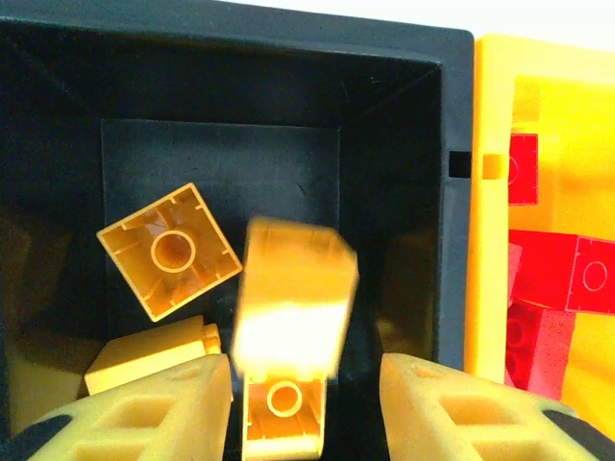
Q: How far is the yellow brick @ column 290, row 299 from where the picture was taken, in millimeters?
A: 117 millimeters
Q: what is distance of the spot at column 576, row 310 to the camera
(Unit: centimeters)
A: 15.3 centimeters
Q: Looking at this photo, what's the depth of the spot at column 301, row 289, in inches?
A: 4.6 inches
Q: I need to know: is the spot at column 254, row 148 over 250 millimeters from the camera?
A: nope
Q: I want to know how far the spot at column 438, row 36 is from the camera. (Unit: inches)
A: 3.7 inches
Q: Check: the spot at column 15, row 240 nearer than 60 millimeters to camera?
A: nope
